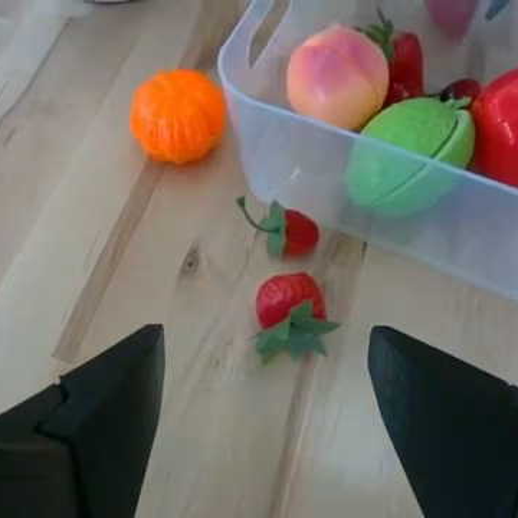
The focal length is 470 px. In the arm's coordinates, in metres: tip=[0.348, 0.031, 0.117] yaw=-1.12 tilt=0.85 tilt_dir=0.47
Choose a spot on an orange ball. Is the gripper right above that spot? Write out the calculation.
Orange ball: pixel (177, 117)
Where the gripper would land: (255, 428)
Offset right in the picture ≈ -0.036 m
Offset up in the picture ≈ 0.148 m
Picture right, in the arm's axes = (cos(yaw), sin(yaw)) = (cos(-1.12), sin(-1.12)) = (0.436, -0.900)
Picture up, in the arm's axes = (-sin(yaw), cos(yaw)) = (0.900, 0.436)
Move = offset right × picture right + offset up × picture up = -0.036 × (0.436, -0.900) + 0.148 × (0.900, 0.436) = (0.118, 0.097) m
Goal = tip + move = (0.348, 0.031) + (0.118, 0.097) = (0.466, 0.128) m
Distance to move = √(0.118² + 0.097²) = 0.153 m
Lined up (within 0.02 m)? 0.153 ≥ 0.02, so no
